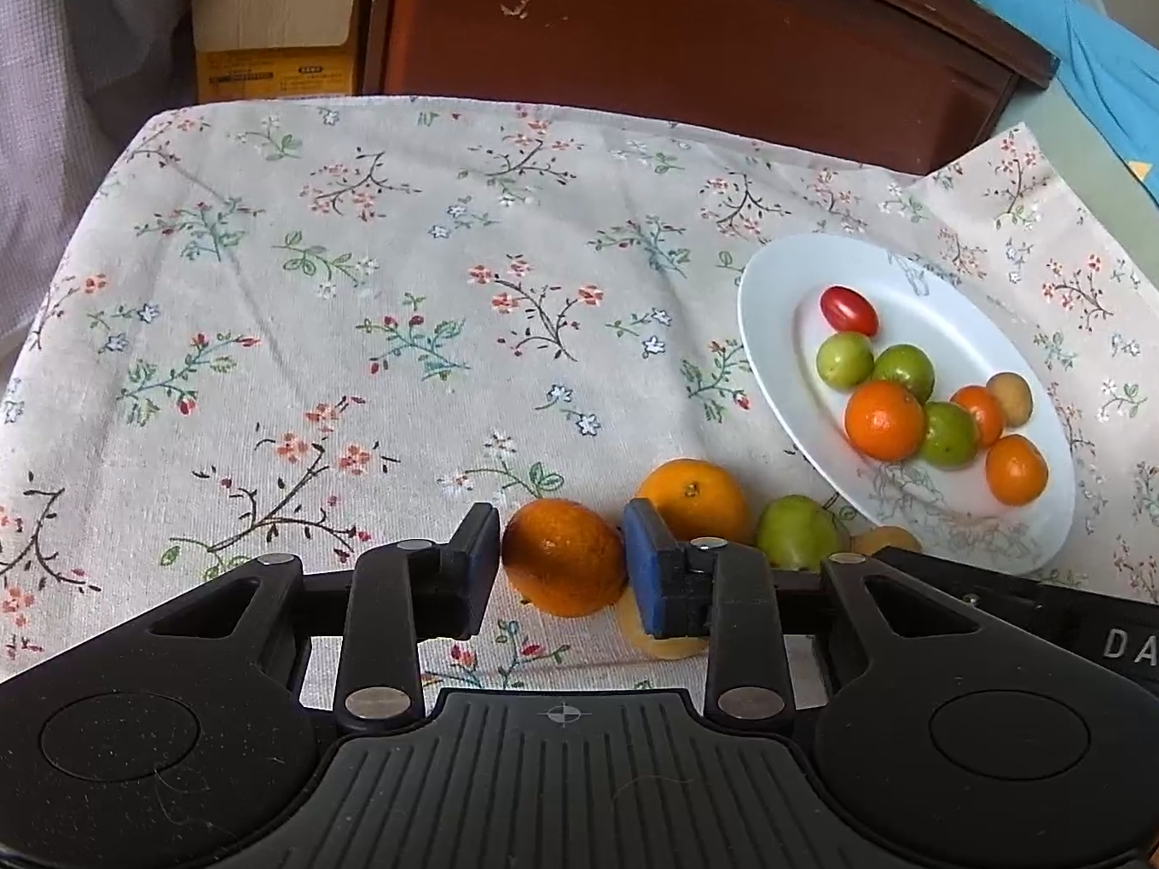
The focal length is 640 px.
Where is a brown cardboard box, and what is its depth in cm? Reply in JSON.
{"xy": [277, 26], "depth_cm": 37.0}
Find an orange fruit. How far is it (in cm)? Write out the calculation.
Location: (699, 500)
Edges: (635, 496), (745, 502)
Size in pixels = √((745 − 635)² + (502 − 496)²) = 110 px
Real size ≈ 3.2 cm
Distance = focal length × real size ÷ size in pixels = 640 × 3.2 ÷ 110 = 18.6 cm
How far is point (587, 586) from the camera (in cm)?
14.6
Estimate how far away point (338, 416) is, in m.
0.194
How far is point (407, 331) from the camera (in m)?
0.226
